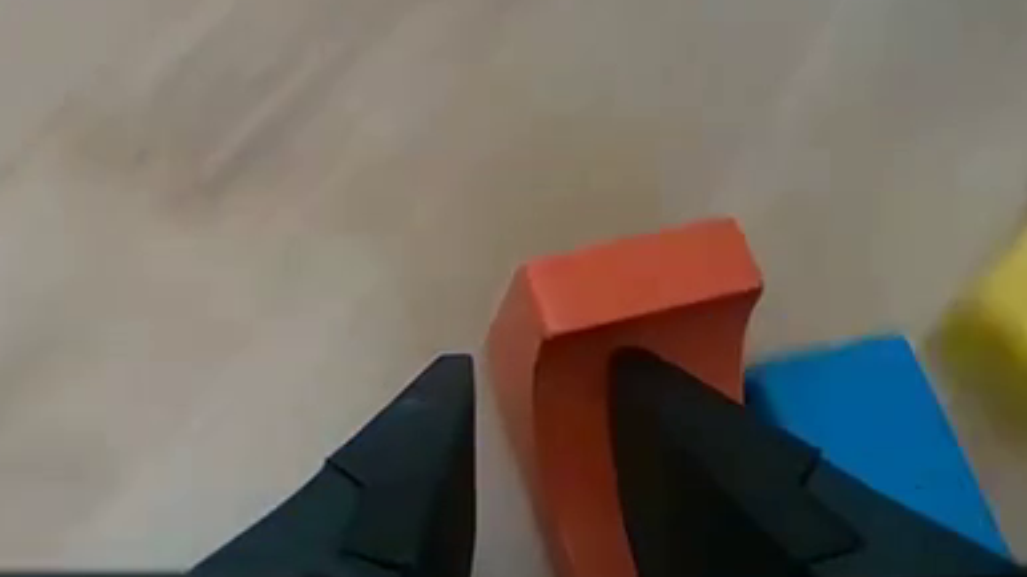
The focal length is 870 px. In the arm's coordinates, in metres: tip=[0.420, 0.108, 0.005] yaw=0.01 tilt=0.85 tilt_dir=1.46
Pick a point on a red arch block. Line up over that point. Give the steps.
Red arch block: pixel (618, 333)
Going straight down, the gripper lands at: (533, 404)
Error right in the picture ≈ 0.007 m
Error up in the picture ≈ 0.004 m
Picture right, in the arm's axes = (cos(yaw), sin(yaw)) = (cos(0.01), sin(0.01)) = (1.000, 0.010)
Picture up, in the arm's axes = (-sin(yaw), cos(yaw)) = (-0.010, 1.000)
Move = error right * picture right + error up * picture up = 0.007 * (1.000, 0.010) + 0.004 * (-0.010, 1.000) = (0.007, 0.004) m
Goal = tip + move = (0.420, 0.108) + (0.007, 0.004) = (0.427, 0.112) m
Length of the move = sqrt(0.007^2 + 0.004^2) = 0.008 m
Lined up before moving (within 0.02 m)? 0.008 < 0.02, so yes
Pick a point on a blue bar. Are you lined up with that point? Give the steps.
Blue bar: pixel (881, 450)
Going straight down, the gripper lands at: (533, 404)
Error right in the picture ≈ 0.043 m
Error up in the picture ≈ -0.006 m
Picture right, in the arm's axes = (cos(yaw), sin(yaw)) = (cos(0.01), sin(0.01)) = (1.000, 0.010)
Picture up, in the arm's axes = (-sin(yaw), cos(yaw)) = (-0.010, 1.000)
Move = error right * picture right + error up * picture up = 0.043 * (1.000, 0.010) + (-0.006) * (-0.010, 1.000) = (0.043, -0.006) m
Goal = tip + move = (0.420, 0.108) + (0.043, -0.006) = (0.463, 0.102) m
Length of the move = sqrt(0.043^2 + (-0.006)^2) = 0.043 m
Lined up (within 0.02 m)? 0.043 >= 0.02, so no
